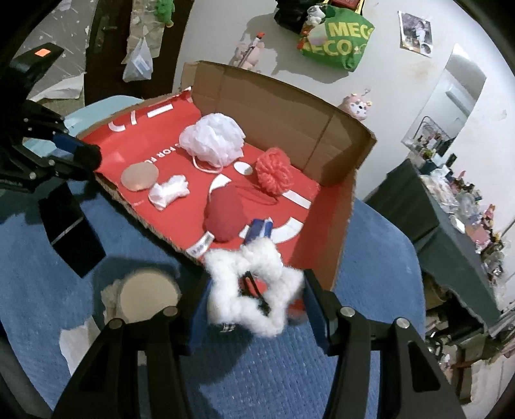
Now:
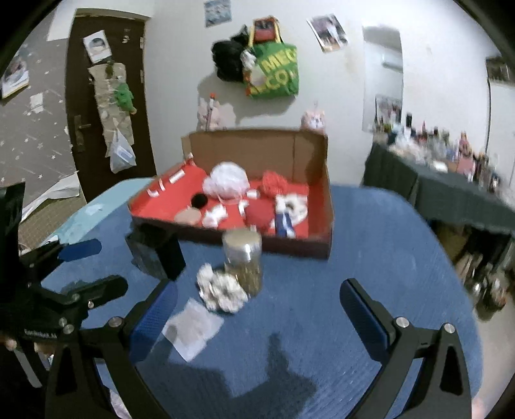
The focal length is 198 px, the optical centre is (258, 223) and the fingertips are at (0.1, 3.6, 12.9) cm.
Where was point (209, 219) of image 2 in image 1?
[155, 196]
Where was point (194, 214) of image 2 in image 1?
[149, 174]
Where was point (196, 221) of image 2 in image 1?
[144, 187]
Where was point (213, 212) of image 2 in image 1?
[169, 183]
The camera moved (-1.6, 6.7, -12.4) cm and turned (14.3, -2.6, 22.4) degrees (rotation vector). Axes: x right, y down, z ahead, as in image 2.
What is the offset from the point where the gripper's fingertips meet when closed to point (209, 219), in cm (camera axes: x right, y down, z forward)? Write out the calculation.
In image 1: (155, 196)
Lens distortion: significant, but it mostly cancels in the depth
Corrected for the turn = (155, 196) rotated by (-14.3, 2.6, -22.4) degrees = (171, 284)
Disparity in y = 284 - 219 = 65 px
Pixels from centre = 284 - 223 = 61 px
Depth = (focal length * move down - pixels from centre * move ahead) / disparity = (198 * 6.7 - 61 * (-12.4)) / 65 = (1326.6 - (-756.4)) / 65 = 2083 / 65 = 32.0 cm
Right of the camera: about -8.1 cm
Down from the camera: about -0.6 cm
From the fingertips = (right, down, depth) - fingertips = (-8.1, -0.6, 32.0) - (0.1, 3.6, 12.9) = (-8.2, -4.2, 19.1) cm
Between the fingers? no
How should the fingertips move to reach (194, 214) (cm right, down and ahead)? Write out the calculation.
In image 1: (149, 174)
Lens distortion: significant, but it mostly cancels in the depth
Corrected for the turn = (149, 174) rotated by (-14.3, 2.6, -22.4) degrees = (160, 266)
Disparity in y = 266 - 214 = 52 px
Pixels from centre = 266 - 223 = 43 px
Depth = (focal length * move down - pixels from centre * move ahead) / disparity = (198 * 6.7 - 43 * (-12.4)) / 52 = (1326.6 - (-533.2)) / 52 = 1859.8 / 52 = 35.8 cm
Right of the camera: about -11.9 cm
Down from the camera: about -1.8 cm
From the fingertips = (right, down, depth) - fingertips = (-11.9, -1.8, 35.8) - (0.1, 3.6, 12.9) = (-12.0, -5.4, 22.9) cm
Between the fingers? no
